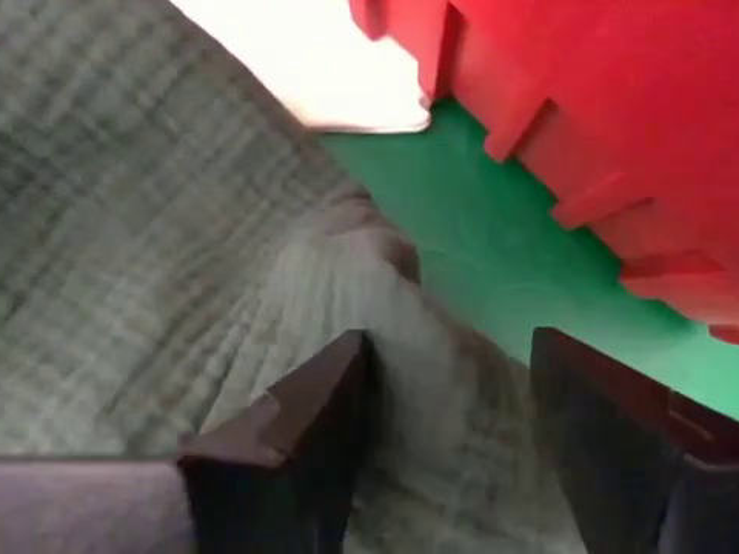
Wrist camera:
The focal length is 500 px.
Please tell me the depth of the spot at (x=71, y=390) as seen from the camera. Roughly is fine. 13 centimeters
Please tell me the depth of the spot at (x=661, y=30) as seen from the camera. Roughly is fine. 8 centimeters
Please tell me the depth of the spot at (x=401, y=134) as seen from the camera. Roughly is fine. 18 centimeters
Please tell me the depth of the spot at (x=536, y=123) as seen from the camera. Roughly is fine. 13 centimeters
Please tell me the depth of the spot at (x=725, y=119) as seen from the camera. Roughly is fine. 8 centimeters
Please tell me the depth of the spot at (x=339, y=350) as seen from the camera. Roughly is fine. 9 centimeters
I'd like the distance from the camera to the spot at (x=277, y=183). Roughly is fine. 15 centimeters
